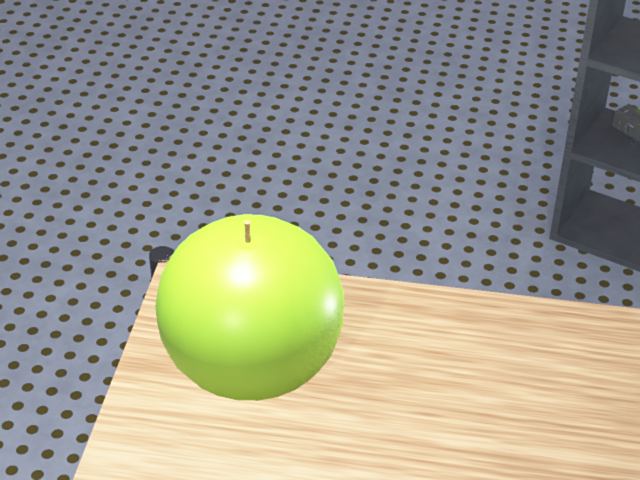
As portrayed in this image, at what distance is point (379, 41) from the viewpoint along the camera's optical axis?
3.223 metres

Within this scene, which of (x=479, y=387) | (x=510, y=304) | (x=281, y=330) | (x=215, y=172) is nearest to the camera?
(x=281, y=330)

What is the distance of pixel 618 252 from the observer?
2566mm

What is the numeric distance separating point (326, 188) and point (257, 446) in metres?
2.237

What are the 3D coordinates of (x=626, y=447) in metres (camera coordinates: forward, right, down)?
(0.521, 0.130, 0.088)

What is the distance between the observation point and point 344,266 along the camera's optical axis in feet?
8.363

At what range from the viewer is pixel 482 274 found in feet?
8.313

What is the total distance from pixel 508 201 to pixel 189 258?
7.419ft

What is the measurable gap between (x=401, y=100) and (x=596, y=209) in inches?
23.38

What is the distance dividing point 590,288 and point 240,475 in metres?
2.079

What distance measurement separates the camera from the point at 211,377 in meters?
0.505

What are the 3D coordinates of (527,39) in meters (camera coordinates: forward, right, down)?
(3.237, 0.545, -0.527)

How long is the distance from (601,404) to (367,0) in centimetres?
293.8

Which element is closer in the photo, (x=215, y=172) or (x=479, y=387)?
(x=479, y=387)

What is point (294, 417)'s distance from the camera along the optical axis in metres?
0.532

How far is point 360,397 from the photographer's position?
0.542m

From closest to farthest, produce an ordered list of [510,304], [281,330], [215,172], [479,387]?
[281,330] < [479,387] < [510,304] < [215,172]

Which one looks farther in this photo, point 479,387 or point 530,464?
point 479,387

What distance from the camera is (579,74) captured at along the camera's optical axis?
2.351 metres

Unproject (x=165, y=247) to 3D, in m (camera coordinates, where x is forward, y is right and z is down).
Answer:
(0.617, -0.077, 0.004)

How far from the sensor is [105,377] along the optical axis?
2.306 meters

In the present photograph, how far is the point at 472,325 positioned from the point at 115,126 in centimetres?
243.0
